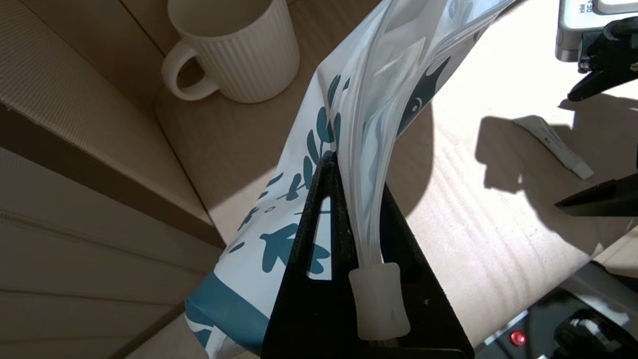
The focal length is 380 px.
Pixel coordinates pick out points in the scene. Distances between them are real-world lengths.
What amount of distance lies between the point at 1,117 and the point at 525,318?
2.732ft

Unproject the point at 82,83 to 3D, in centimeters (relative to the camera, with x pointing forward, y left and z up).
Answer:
(25.3, 16.0, 6.5)

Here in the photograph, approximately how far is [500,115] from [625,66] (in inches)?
5.12

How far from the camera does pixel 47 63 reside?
0.215 m

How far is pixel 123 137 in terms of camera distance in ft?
0.828

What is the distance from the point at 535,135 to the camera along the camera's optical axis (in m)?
0.316

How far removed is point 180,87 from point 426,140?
227 mm

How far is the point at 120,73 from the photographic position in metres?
0.341

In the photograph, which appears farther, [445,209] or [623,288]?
[623,288]

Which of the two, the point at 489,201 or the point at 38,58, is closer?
the point at 38,58

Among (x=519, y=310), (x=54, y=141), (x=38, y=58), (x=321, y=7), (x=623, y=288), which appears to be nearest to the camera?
(x=54, y=141)

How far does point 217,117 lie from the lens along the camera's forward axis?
1.214 ft

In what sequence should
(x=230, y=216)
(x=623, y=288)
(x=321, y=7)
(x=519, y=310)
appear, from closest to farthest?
(x=519, y=310) < (x=230, y=216) < (x=321, y=7) < (x=623, y=288)

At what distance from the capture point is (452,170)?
318mm

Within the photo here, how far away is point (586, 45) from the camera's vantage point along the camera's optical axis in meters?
0.193

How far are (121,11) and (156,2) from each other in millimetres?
29

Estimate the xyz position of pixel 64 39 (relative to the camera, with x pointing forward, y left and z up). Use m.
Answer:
(0.277, 0.189, 0.105)

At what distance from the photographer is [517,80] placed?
0.338 m

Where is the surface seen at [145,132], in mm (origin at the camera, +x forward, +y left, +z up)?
(314, 145, 39)

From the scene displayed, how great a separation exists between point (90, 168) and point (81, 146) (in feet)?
0.051

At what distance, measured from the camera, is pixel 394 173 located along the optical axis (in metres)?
0.324

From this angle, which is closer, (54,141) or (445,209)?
(54,141)

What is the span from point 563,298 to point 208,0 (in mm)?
794
